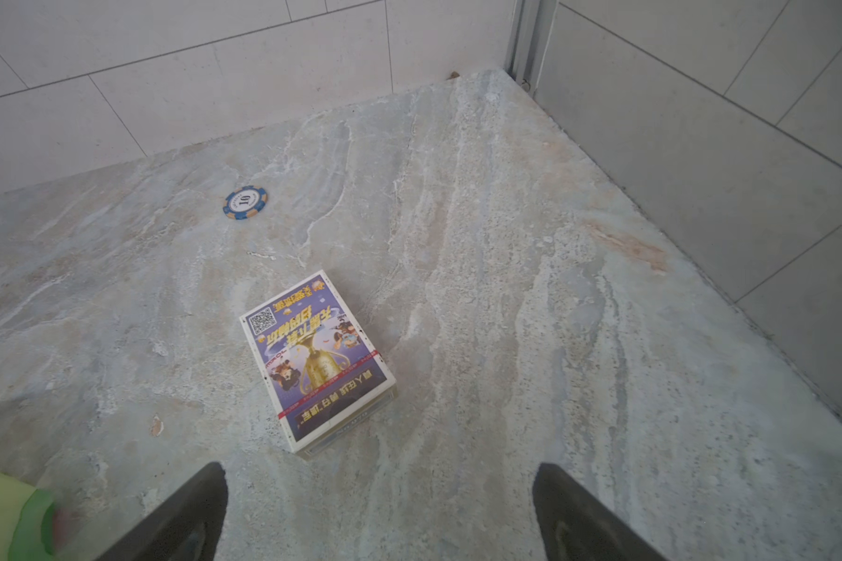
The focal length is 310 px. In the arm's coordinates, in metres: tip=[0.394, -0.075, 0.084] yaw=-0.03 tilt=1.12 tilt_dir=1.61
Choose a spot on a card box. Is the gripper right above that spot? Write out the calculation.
Card box: at (319, 361)
Going straight down, the gripper lands at: (400, 504)
Gap right in the picture ~ -0.041 m
Gap up in the picture ~ 0.060 m
Picture right, in the arm's axes = (cos(yaw), sin(yaw)) = (cos(-0.03), sin(-0.03)) = (1.000, -0.030)
Picture up, in the arm's axes = (-sin(yaw), cos(yaw)) = (0.030, 1.000)
Move = gap right * picture right + gap up * picture up = -0.041 * (1.000, -0.030) + 0.060 * (0.030, 1.000) = (-0.039, 0.061) m
Goal = tip + move = (0.394, -0.075) + (-0.039, 0.061) = (0.355, -0.014) m
Length of the move = sqrt((-0.039)**2 + 0.061**2) = 0.072 m
Lined up (within 0.02 m)? 0.072 >= 0.02, so no
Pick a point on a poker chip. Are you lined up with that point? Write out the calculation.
Poker chip: at (244, 202)
Going straight down, the gripper lands at: (400, 504)
Gap right in the picture ~ -0.138 m
Gap up in the picture ~ 0.221 m
Picture right, in the arm's axes = (cos(yaw), sin(yaw)) = (cos(-0.03), sin(-0.03)) = (1.000, -0.030)
Picture up, in the arm's axes = (-sin(yaw), cos(yaw)) = (0.030, 1.000)
Move = gap right * picture right + gap up * picture up = -0.138 * (1.000, -0.030) + 0.221 * (0.030, 1.000) = (-0.131, 0.225) m
Goal = tip + move = (0.394, -0.075) + (-0.131, 0.225) = (0.263, 0.150) m
Length of the move = sqrt((-0.131)**2 + 0.225**2) = 0.260 m
Lined up (within 0.02 m)? 0.260 >= 0.02, so no
